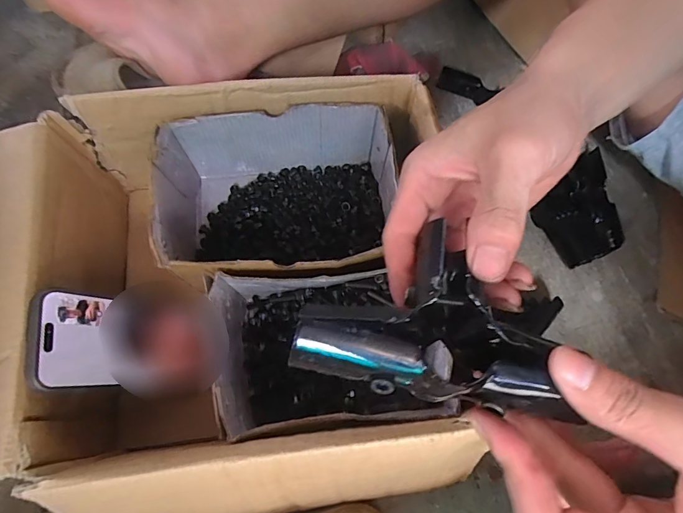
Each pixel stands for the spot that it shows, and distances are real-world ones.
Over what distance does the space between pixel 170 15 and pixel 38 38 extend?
27.9cm

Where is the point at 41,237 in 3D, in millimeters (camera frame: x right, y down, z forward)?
(-225, -14, 311)

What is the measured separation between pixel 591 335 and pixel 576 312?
27 mm

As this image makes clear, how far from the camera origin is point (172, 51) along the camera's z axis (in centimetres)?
42.1

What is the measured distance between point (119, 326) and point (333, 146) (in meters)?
0.263

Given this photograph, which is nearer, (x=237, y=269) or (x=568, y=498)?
(x=568, y=498)

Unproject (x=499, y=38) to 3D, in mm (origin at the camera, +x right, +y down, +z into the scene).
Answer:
(217, -300, 571)

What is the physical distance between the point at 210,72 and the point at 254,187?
12.9 centimetres

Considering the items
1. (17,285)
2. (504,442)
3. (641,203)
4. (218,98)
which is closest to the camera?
(504,442)

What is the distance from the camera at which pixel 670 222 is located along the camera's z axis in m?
0.477

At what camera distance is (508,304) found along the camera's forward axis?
0.198 m

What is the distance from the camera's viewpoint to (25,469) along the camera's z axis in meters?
0.253

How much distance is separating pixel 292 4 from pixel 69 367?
37.5 cm

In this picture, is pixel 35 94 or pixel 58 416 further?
pixel 35 94

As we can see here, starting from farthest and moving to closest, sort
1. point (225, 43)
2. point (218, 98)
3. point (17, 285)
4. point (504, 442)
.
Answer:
point (225, 43) → point (218, 98) → point (17, 285) → point (504, 442)

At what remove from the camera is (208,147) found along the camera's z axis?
41.7cm

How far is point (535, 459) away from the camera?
0.156m

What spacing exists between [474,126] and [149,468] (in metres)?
0.273

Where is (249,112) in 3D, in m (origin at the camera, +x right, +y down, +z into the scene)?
(-0.082, -0.129, 0.371)

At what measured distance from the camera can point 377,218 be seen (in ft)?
1.394

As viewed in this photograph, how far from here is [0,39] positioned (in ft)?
1.804

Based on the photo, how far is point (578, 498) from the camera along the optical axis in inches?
6.38

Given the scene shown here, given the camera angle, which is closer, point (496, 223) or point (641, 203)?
point (496, 223)
